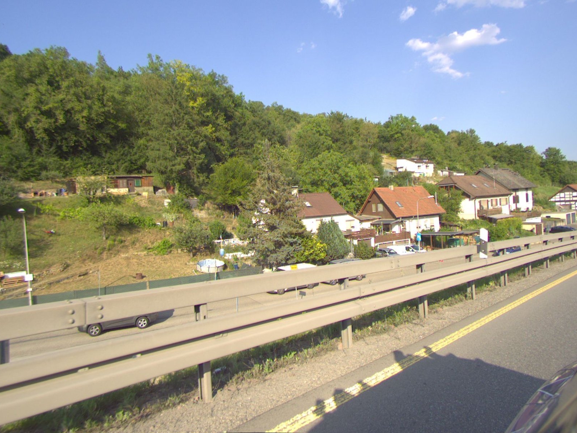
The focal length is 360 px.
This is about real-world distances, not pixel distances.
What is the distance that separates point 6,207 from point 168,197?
1872 cm

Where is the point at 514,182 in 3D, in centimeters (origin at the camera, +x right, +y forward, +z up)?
(4981, 8317, 719)

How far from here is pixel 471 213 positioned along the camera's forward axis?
62.5 m

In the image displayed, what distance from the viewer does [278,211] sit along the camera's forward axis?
113ft

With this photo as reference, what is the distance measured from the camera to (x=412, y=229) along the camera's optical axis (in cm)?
5544

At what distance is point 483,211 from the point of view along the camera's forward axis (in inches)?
2437

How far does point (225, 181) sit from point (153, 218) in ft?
36.4

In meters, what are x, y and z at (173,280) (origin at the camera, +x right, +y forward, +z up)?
(-9.19, 28.04, -4.91)

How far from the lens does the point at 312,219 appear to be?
46.1 metres

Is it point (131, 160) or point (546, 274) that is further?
point (131, 160)

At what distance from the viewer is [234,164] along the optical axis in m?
51.9

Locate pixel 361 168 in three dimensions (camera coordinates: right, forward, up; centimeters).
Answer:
(1293, 6506, 823)

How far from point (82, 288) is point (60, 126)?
35288 mm

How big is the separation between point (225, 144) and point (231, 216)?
24.1 metres

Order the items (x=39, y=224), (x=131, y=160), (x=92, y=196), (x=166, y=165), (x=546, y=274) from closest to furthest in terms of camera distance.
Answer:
(x=546, y=274), (x=39, y=224), (x=92, y=196), (x=166, y=165), (x=131, y=160)

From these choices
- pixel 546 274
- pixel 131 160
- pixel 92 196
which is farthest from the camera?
pixel 131 160

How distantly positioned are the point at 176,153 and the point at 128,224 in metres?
14.2

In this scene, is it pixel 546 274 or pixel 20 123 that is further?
pixel 20 123

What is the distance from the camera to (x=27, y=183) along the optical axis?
46.5m

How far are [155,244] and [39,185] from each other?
826 inches

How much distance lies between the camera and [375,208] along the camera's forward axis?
190 ft

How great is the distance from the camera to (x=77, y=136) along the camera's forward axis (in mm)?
52201

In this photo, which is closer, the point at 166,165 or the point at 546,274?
the point at 546,274
